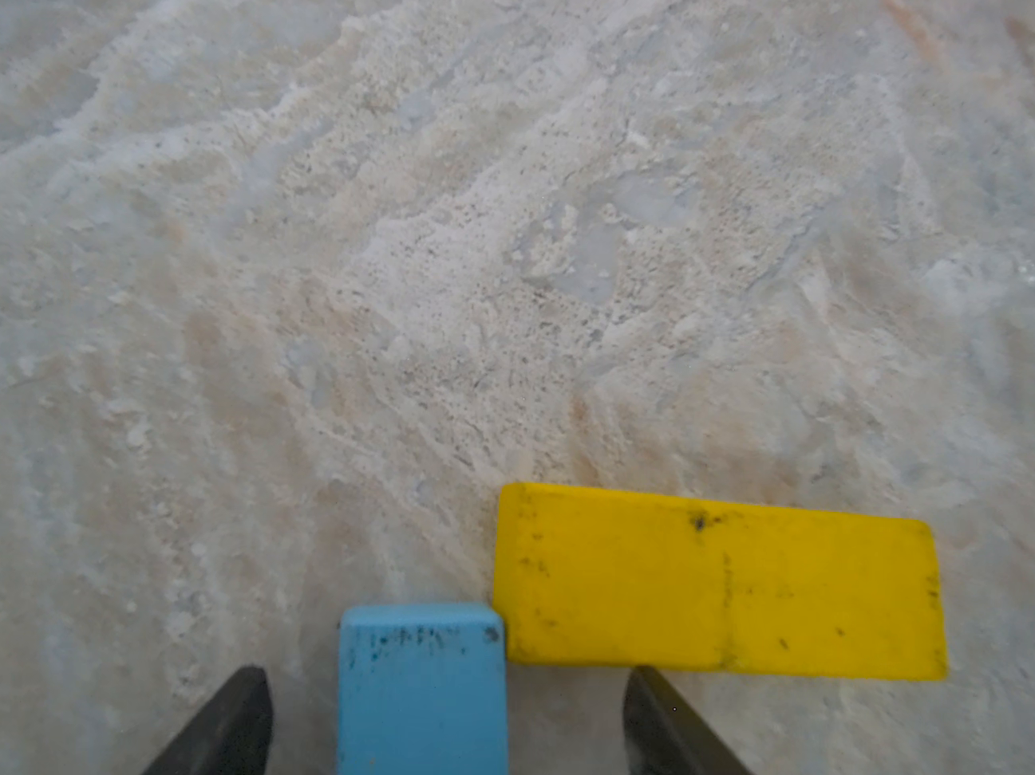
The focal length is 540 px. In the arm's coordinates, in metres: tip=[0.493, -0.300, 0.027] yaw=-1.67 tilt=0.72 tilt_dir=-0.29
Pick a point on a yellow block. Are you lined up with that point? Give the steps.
Yellow block: at (631, 579)
Spot straight below the gripper: (449, 686)
Error right in the picture ≈ 0.033 m
Error up in the picture ≈ 0.017 m
Picture right, in the arm's axes = (cos(yaw), sin(yaw)) = (cos(-1.67), sin(-1.67)) = (-0.099, -0.995)
Picture up, in the arm's axes = (-sin(yaw), cos(yaw)) = (0.995, -0.099)
Move = error right × picture right + error up × picture up = 0.033 × (-0.099, -0.995) + 0.017 × (0.995, -0.099) = (0.014, -0.035) m
Goal = tip + move = (0.493, -0.300) + (0.014, -0.035) = (0.507, -0.335) m
Length of the move = √(0.014² + (-0.035)²) = 0.038 m
Lined up (within 0.02 m)? 0.038 ≥ 0.02, so no
